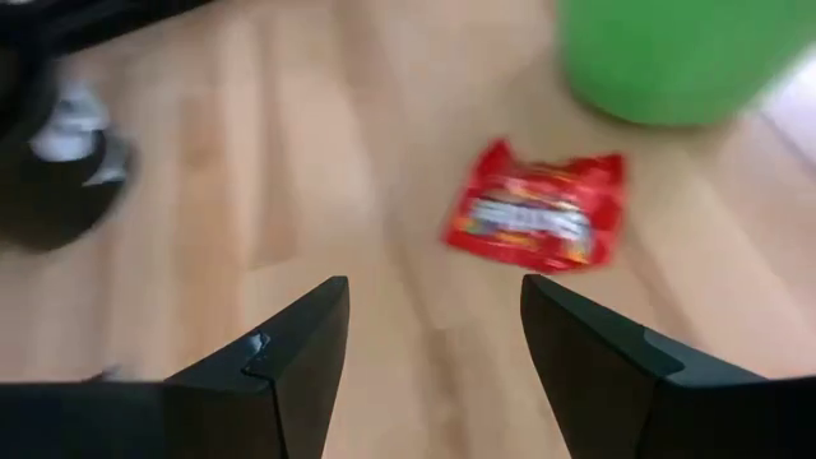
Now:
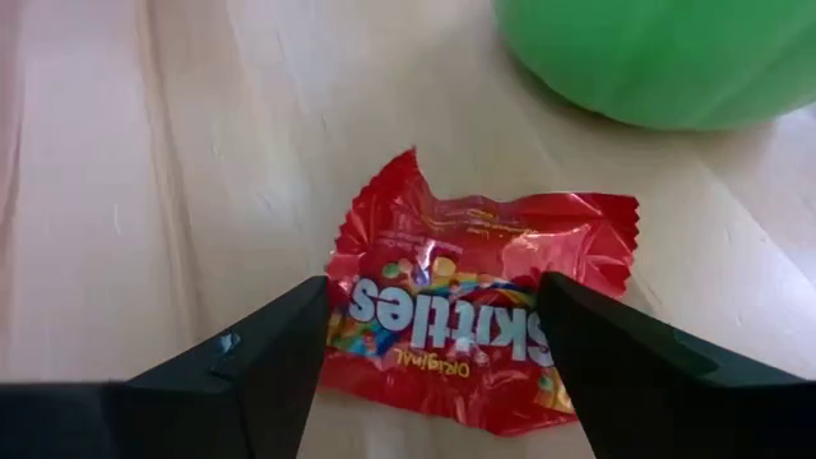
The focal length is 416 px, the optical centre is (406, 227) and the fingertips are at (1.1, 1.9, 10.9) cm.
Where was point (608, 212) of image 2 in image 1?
[614, 168]
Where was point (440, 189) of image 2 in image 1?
[520, 155]
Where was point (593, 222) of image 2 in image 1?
[604, 171]
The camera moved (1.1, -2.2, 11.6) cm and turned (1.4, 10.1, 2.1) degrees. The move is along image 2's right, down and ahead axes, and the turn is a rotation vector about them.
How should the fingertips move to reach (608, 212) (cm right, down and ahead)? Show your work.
Match in image 1: (614, 168)
Lens distortion: small
With the camera's turn undone = (614, 168) rotated by (-1.4, -10.1, -2.1) degrees = (527, 176)
Parallax in x = 527 − 608 = -81 px
Pixels from centre = 527 − 406 = 121 px
Depth = (focal length × move right − pixels from centre × move ahead) / parallax = (416 × 1.1 − 121 × 11.6) / (-81) = (457.6 − 1403.6) / (-81) = -946 / (-81) = 11.7 cm
Right of the camera = (x − centre x) × depth / focal length = (608 − 406) × 11.7 / 416 = 5.7 cm
Down from the camera = (y − centre y) × depth / focal length = (212 − 227) × 11.7 / 416 = -0.4 cm
From the fingertips = (right, down, depth) − fingertips = (5.7, -0.4, 11.7) − (1.1, 1.9, 10.9) = (4.6, -2.3, 0.8) cm
Would the fingertips close on that exact spot? no
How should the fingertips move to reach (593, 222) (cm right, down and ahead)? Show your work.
Match in image 1: (604, 171)
Lens distortion: small
With the camera's turn undone = (604, 171) rotated by (-1.4, -10.1, -2.1) degrees = (518, 179)
Parallax in x = 518 − 593 = -75 px
Pixels from centre = 518 − 406 = 112 px
Depth = (focal length × move right − pixels from centre × move ahead) / parallax = (416 × 1.1 − 112 × 11.6) / (-75) = (457.6 − 1299.2) / (-75) = -841.6 / (-75) = 11.2 cm
Right of the camera = (x − centre x) × depth / focal length = (593 − 406) × 11.2 / 416 = 5.0 cm
Down from the camera = (y − centre y) × depth / focal length = (222 − 227) × 11.2 / 416 = -0.1 cm
From the fingertips = (right, down, depth) − fingertips = (5.0, -0.1, 11.2) − (1.1, 1.9, 10.9) = (3.9, -2.0, 0.3) cm
Would the fingertips close on that exact spot? maybe
